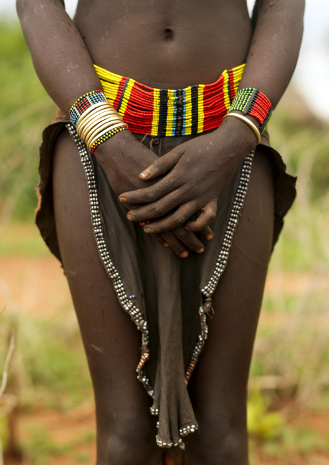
- Would you say the brown leather garment lies more than 600 millimetres from where the camera is?
- Yes
- Would you say the spot at pixel (x=199, y=122) lies more than 2000 millimetres from where the camera is?
- No
- Would you say the spot at pixel (x=159, y=274) lies more than 1900 millimetres from where the camera is?
- No
